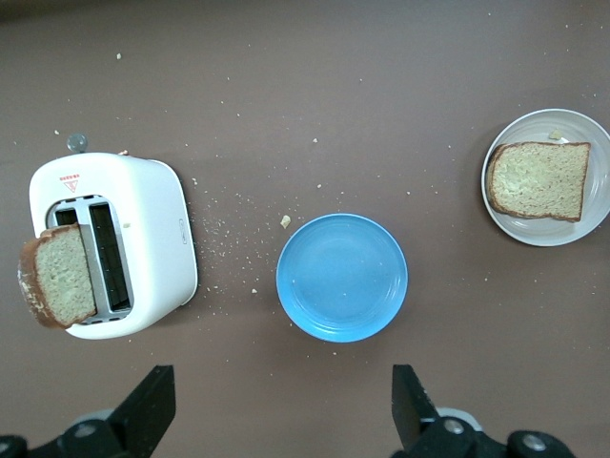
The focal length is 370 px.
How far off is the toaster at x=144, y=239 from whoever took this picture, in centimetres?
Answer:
around 43.4 centimetres
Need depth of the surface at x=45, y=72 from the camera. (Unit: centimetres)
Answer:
around 57.2 centimetres
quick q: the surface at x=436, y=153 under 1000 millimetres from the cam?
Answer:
yes
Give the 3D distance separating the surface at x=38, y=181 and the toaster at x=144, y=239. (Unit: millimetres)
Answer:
around 137 millimetres
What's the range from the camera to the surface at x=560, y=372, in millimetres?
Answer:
around 580 millimetres
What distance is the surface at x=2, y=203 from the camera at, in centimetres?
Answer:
around 59.4 centimetres
